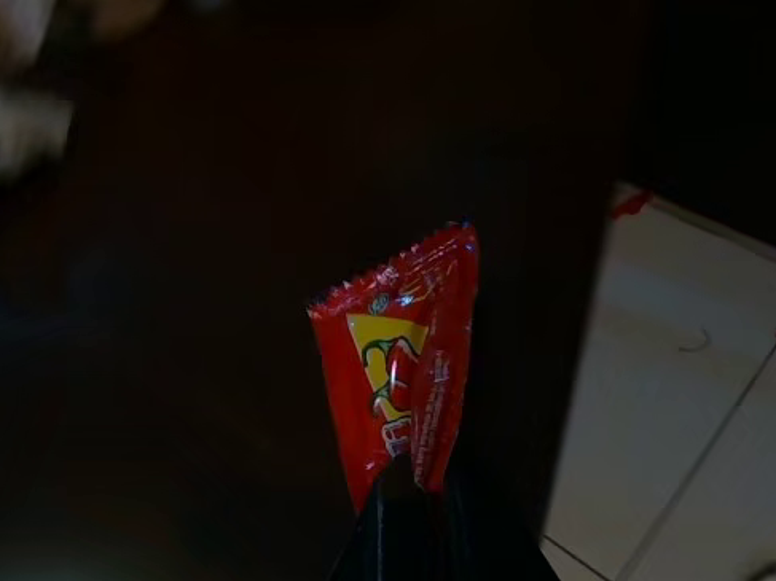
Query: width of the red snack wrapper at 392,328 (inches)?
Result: Looks like 1.0 in.
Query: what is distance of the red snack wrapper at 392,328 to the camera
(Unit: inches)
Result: Maybe 4.3 in.
